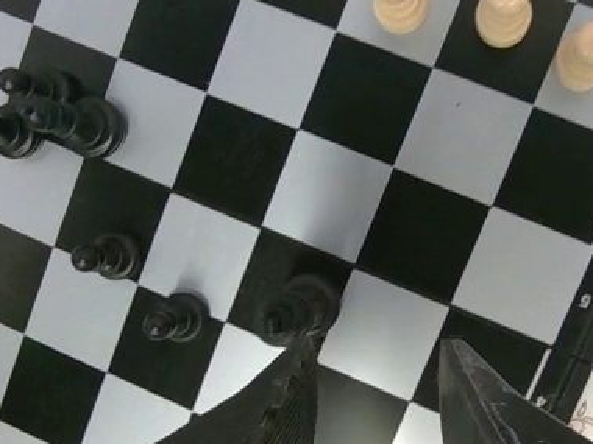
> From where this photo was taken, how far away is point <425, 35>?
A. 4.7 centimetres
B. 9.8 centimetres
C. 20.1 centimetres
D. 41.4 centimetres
C
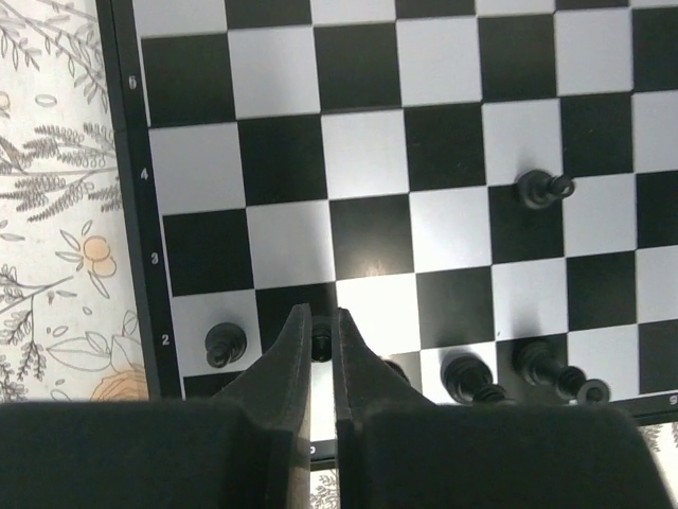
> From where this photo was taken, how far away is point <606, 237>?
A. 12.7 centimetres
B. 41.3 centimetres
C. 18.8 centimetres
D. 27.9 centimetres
C
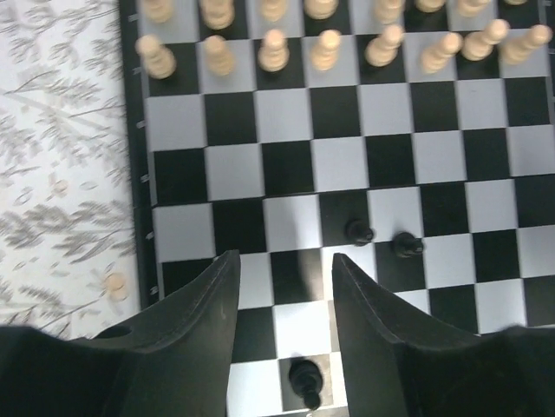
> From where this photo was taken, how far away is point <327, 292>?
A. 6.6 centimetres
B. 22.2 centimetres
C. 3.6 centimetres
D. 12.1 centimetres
B
